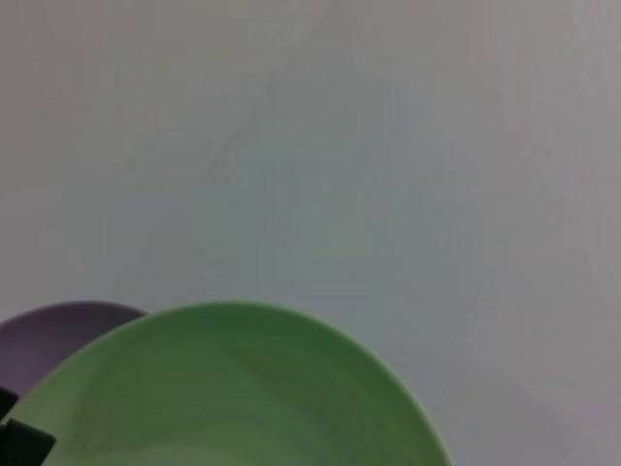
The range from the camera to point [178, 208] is 63.1 cm.
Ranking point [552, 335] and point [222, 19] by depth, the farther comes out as point [222, 19].
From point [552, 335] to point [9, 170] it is 58.0 cm.
